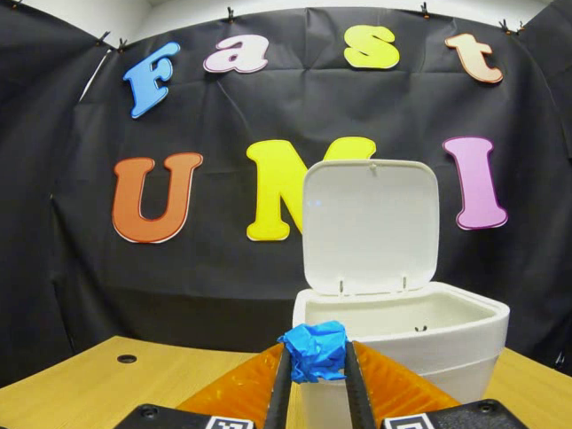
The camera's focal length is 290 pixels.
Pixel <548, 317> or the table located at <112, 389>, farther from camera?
Of pixel <548, 317> and the table located at <112, 389>, the one with the larger depth is pixel <548, 317>.
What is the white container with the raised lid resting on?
The wooden table
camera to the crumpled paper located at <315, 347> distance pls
The crumpled paper located at <315, 347> appears at a camera distance of 138 millimetres.
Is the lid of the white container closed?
No, the lid is standing open.
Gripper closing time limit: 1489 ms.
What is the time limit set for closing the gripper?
The gripper closing time limit is 1489 ms.
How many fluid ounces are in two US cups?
16 fluid ounces
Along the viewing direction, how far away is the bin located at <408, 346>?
The bin located at <408, 346> appears at a camera distance of 171 millimetres.
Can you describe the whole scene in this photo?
A gripper with orange fingers holds a crumpled blue item in front of a white bin with its lid open. The bin stands on a light wooden table. Behind it hangs a black sheet decorated with large colourful letters.
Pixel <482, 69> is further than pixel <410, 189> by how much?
From the camera, pixel <482, 69> is more distant than pixel <410, 189> by 299 millimetres.
